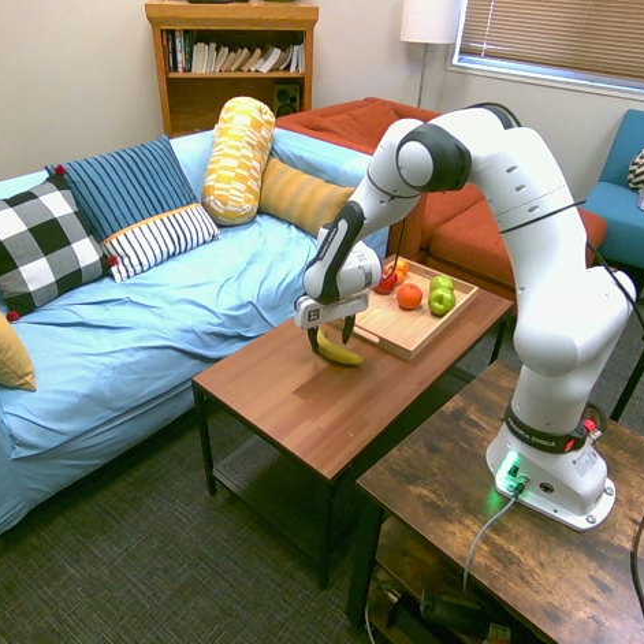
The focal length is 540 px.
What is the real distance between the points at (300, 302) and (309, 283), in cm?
14.6
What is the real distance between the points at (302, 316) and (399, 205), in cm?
40.1
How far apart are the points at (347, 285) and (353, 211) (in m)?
0.18
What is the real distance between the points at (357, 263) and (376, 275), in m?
0.06
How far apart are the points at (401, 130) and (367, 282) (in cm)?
34.8
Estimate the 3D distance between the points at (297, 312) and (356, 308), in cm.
16.0
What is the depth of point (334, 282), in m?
1.10
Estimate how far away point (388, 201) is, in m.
0.98
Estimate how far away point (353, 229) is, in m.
1.02
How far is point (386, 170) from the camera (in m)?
0.95
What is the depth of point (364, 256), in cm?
116.6
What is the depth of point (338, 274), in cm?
109.5
